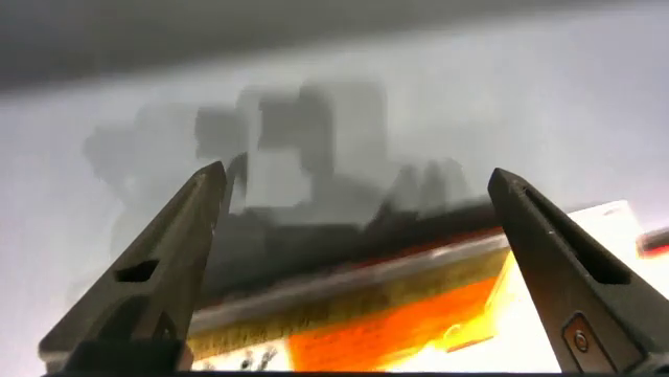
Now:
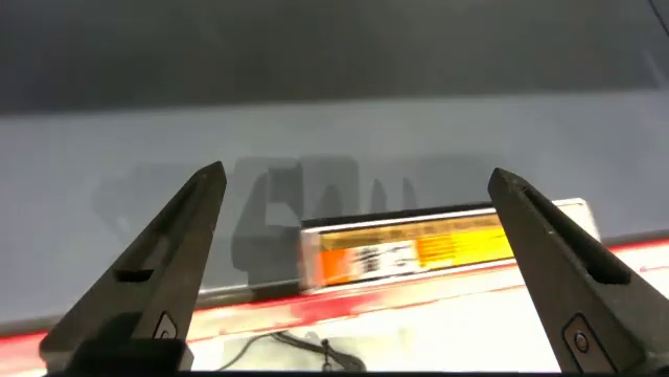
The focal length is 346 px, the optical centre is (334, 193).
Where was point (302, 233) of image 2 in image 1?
hidden
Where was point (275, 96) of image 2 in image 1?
[119, 74]
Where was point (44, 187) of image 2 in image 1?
out of view
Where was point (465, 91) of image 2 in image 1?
[430, 34]
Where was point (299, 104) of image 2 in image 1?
[159, 83]
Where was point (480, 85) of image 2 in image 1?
[453, 21]
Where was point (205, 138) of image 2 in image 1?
out of view
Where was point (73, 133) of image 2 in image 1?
out of view
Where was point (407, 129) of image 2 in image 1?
[335, 106]
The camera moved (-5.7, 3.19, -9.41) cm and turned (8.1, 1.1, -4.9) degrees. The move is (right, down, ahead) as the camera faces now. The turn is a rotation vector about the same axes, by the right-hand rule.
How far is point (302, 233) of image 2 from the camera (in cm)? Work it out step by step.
Same point in image 1: hidden, so can't triangulate
Depth by eye ≈ 22.9 cm
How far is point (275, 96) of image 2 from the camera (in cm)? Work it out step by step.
Same point in image 1: (119, 74)
Lens distortion: small
Without the rotation = (119, 74) rotated by (-8.1, -1.1, 4.9) degrees = (127, 108)
Shift in x = 127 − 275 = -148 px
Pixels from centre = 127 − 334 = -207 px
Depth = (focal length × move right − pixels from centre × move ahead) ÷ shift = (346 × (-5.7) − (-207) × (-9.41)) ÷ (-148) = (-1972.2 − 1947.87) ÷ (-148) = -3920.07 ÷ (-148) = 26.5 cm
